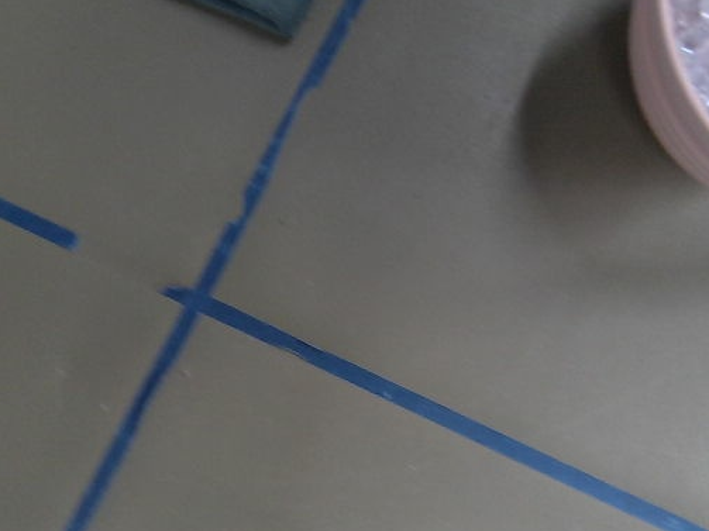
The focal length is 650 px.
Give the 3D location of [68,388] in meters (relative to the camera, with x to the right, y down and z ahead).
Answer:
(-0.148, 0.063, 0.332)

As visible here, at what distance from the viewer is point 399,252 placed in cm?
34.7

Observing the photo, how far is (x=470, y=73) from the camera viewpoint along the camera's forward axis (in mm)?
360

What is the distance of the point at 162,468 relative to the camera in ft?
1.08

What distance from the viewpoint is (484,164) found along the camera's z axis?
0.35 m

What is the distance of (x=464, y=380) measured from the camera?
34.2 centimetres

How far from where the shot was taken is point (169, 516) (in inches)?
12.87

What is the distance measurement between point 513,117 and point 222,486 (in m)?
0.25

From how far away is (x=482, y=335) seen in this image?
13.57 inches

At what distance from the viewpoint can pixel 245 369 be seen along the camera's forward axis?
0.34m

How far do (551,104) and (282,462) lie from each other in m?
0.24

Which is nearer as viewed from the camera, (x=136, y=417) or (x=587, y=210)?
(x=136, y=417)

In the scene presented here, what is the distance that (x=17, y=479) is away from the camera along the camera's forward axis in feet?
1.07

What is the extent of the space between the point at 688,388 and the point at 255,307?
233mm

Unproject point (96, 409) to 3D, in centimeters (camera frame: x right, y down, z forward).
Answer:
(-13.3, 7.4, 33.1)

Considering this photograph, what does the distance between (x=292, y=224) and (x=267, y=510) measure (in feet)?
0.49

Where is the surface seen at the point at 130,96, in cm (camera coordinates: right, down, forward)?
(-12.0, -9.1, 35.0)

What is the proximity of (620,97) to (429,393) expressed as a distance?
0.19 m

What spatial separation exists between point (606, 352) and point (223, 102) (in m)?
0.24

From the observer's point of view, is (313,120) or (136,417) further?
(313,120)
